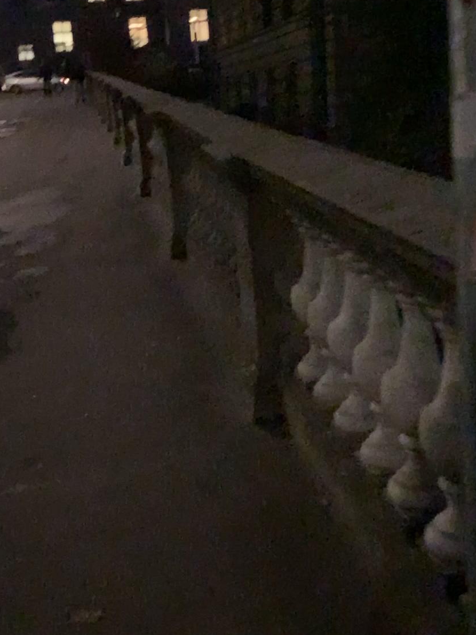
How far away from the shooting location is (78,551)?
2.78 m

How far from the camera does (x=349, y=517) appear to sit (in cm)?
267

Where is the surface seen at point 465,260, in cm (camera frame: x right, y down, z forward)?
(26, -7, 104)

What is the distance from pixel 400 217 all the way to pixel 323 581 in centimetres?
112

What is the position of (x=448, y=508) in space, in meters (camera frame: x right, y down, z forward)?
(0.46, 0.42, 1.99)

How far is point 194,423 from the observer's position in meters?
3.65

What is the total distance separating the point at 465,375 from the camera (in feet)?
3.53

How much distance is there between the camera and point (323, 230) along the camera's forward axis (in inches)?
106

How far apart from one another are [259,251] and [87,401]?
1055mm

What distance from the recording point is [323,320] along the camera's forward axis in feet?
9.59

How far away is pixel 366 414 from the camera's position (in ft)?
8.66

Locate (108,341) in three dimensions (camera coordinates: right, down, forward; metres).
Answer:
(-0.67, 0.12, 4.80)

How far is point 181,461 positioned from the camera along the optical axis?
3327 mm

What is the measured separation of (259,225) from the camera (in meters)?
3.50
